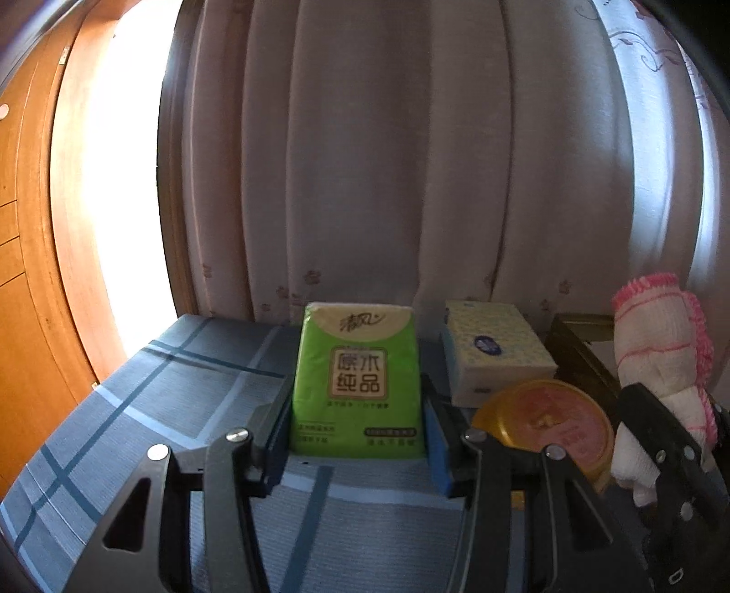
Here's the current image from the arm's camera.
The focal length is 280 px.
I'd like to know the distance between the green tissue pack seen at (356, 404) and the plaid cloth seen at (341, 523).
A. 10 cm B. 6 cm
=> A. 10 cm
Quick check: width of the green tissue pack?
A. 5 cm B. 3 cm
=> A. 5 cm
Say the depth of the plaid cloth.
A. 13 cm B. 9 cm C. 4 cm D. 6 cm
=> A. 13 cm
